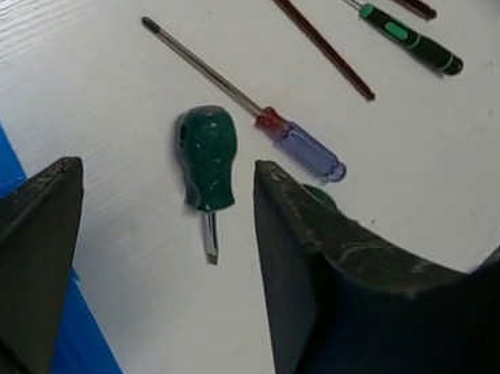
**Keeping the green screwdriver at (205, 128) visible while masking the thin black-green screwdriver at (431, 53), from which side of the image should a card slide in: right or left?
A. right
B. left**
A

**Suppose the green screwdriver at (205, 128) is to be moved into the thin black-green screwdriver at (431, 53)'s column of the photo. Is the needed shift toward the left?
A. yes
B. no**
B

**Suppose the gripper picks items starting from the bottom of the frame and working up. Which of the blue-handled screwdriver at (293, 140) or the thin black-green screwdriver at (431, 53) does it pick first?
A. the thin black-green screwdriver
B. the blue-handled screwdriver**
B

